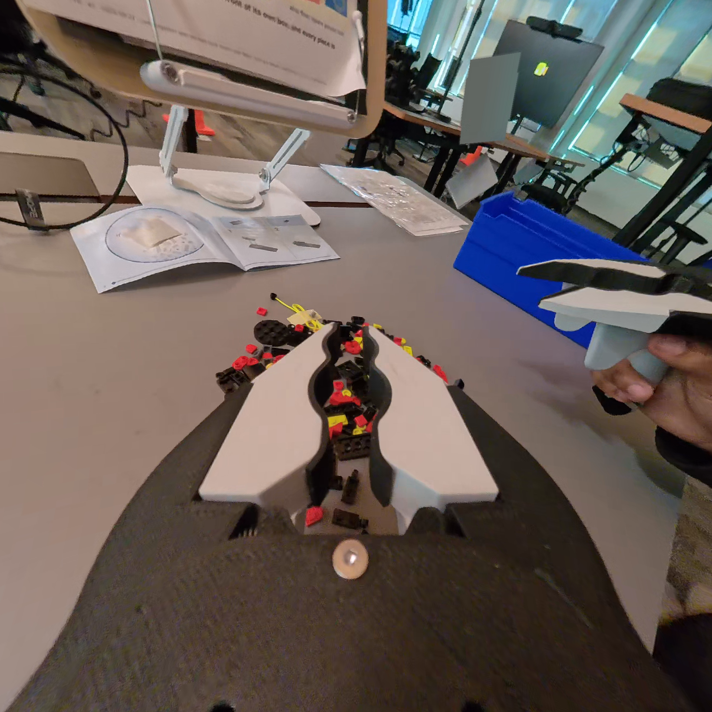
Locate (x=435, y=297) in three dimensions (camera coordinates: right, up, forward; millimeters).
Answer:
(109, 80, 412)

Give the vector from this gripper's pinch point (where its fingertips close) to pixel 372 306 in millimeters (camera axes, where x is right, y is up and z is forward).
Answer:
(19, 44, 199)

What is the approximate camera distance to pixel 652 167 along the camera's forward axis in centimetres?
449.4

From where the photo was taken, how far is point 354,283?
1.226 ft

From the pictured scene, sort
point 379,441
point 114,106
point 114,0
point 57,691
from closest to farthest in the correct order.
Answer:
point 57,691, point 379,441, point 114,0, point 114,106

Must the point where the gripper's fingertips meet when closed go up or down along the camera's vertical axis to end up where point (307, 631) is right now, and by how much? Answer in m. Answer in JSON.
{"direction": "down", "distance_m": 0.054}

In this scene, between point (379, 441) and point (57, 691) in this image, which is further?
point (379, 441)

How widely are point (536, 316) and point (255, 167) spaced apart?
1.771ft

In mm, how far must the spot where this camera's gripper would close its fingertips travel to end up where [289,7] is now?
337

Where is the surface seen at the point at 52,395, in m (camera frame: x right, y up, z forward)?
(-0.187, -0.024, 0.184)

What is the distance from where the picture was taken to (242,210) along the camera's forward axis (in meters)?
0.405

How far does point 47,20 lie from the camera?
0.638ft

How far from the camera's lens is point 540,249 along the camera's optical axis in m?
0.407

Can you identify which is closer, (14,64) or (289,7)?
(289,7)

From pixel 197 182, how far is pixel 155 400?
352 millimetres

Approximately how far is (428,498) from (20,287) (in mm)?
328

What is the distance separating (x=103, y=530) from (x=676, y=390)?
1.296 ft

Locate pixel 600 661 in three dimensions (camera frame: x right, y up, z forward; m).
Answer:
(0.033, -0.041, 0.040)

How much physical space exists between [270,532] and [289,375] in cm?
5.0

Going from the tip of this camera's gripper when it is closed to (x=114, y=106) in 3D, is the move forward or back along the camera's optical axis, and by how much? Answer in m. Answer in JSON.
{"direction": "forward", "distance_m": 2.211}

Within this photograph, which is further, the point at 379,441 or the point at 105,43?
the point at 105,43

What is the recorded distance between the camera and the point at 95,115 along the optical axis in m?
2.170

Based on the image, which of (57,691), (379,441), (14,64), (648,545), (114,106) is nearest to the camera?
(57,691)

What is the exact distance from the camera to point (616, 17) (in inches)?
168.25

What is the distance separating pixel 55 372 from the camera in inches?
7.65

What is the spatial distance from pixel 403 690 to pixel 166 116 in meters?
3.629

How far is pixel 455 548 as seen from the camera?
0.169 ft
